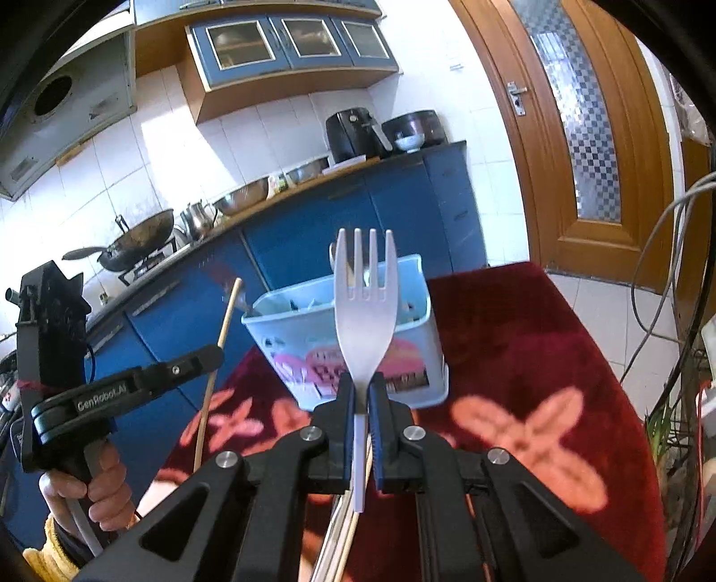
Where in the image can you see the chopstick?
(224, 331)

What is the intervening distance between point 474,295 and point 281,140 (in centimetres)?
124.0

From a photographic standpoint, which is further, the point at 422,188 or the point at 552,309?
the point at 422,188

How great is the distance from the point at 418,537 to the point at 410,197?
1.115 metres

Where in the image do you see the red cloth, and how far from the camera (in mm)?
[537,358], 260 mm

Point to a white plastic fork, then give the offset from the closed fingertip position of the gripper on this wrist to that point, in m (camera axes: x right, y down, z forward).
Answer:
[364, 314], offset (0.001, -0.035, -0.011)

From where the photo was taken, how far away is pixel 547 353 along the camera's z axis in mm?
258

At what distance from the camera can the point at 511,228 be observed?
133.5 cm

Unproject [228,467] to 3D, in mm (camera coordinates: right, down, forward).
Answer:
(-36, 43, 61)

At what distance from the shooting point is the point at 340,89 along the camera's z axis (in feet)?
4.090

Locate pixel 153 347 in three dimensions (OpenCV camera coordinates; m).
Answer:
(-0.531, 0.094, 0.563)

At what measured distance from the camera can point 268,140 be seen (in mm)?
1101

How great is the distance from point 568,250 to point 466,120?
87.2 centimetres

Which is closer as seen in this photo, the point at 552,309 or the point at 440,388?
the point at 440,388

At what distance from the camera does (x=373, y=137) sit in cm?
106.3

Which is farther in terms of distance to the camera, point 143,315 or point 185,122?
point 185,122

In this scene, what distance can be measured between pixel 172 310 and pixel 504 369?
2.343ft

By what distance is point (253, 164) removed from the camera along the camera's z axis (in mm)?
1089

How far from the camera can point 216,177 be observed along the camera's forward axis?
3.266 feet

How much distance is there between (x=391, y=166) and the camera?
0.956 m

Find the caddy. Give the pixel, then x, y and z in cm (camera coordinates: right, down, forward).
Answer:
(416,354), at (5.2, 3.9, 24.0)
